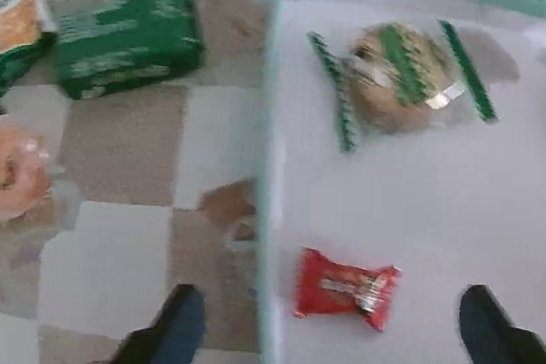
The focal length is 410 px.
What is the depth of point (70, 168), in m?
0.171
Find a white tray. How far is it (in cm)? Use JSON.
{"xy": [463, 206], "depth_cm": 19.2}
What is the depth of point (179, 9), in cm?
17.4
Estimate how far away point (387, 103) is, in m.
0.177
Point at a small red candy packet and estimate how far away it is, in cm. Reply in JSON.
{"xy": [344, 289], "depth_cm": 16.4}
